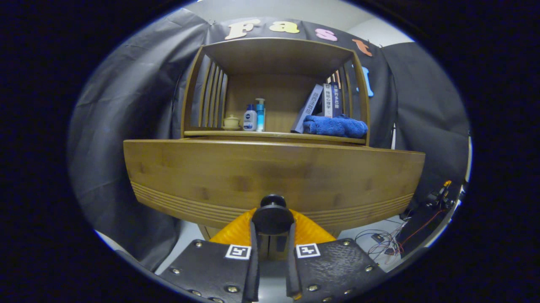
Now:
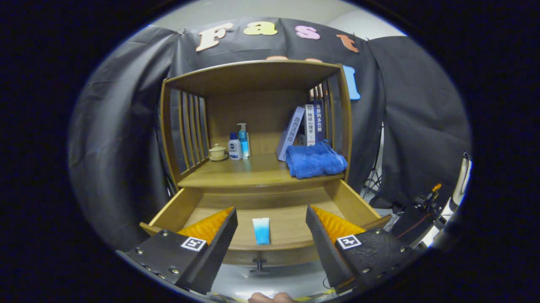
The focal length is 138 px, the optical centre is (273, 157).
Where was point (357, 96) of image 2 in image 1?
[371, 93]
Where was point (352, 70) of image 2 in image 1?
[366, 70]
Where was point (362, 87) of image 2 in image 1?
[375, 86]
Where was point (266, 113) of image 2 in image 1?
[285, 94]
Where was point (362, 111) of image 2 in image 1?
[375, 107]
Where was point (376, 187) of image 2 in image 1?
hidden
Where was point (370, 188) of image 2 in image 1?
hidden
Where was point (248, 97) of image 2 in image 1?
[270, 78]
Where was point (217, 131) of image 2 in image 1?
[234, 105]
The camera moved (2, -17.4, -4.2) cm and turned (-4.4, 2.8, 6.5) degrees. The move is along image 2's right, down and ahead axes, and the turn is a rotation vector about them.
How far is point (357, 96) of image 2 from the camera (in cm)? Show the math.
Match in image 1: (371, 93)
Lens distortion: too large to triangulate
Depth by eye ≈ 72.0 cm
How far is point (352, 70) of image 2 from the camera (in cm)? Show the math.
Match in image 1: (366, 70)
Lens distortion: too large to triangulate
Depth by eye ≈ 66.4 cm
